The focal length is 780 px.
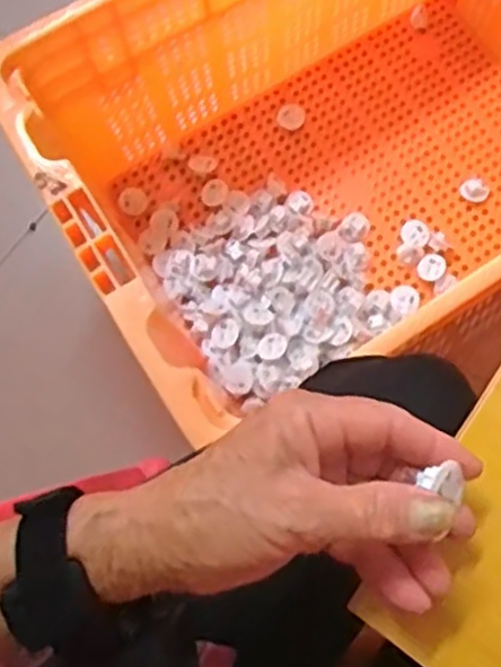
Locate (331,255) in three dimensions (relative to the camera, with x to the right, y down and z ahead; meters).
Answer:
(0.093, -0.090, 0.886)

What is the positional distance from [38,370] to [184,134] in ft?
1.103

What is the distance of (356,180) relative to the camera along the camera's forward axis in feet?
3.025

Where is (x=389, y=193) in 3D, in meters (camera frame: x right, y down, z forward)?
(0.168, -0.169, 0.917)

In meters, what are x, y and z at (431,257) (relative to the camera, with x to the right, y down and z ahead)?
(0.210, -0.088, 0.887)

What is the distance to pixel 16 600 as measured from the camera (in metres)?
0.332

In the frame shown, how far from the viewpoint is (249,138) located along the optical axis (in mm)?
937

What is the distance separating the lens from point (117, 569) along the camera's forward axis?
33.1cm

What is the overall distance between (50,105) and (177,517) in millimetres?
521

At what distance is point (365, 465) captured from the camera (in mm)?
360

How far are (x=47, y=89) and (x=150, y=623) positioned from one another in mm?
505

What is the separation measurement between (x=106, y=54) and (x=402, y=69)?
0.411 metres

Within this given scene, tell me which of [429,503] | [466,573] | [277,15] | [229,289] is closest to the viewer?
[429,503]

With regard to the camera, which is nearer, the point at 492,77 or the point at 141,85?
the point at 141,85

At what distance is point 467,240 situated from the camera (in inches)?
35.33

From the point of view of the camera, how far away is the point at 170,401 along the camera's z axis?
22.81 inches

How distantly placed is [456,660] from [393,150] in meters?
0.669

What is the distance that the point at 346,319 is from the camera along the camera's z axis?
86.5 centimetres

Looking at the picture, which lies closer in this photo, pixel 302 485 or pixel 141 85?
pixel 302 485

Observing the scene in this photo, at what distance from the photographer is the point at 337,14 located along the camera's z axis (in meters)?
0.883

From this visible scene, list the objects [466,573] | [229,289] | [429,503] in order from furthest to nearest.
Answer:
[229,289], [466,573], [429,503]

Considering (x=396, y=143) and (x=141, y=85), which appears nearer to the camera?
(x=141, y=85)

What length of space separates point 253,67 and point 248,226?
0.186 meters
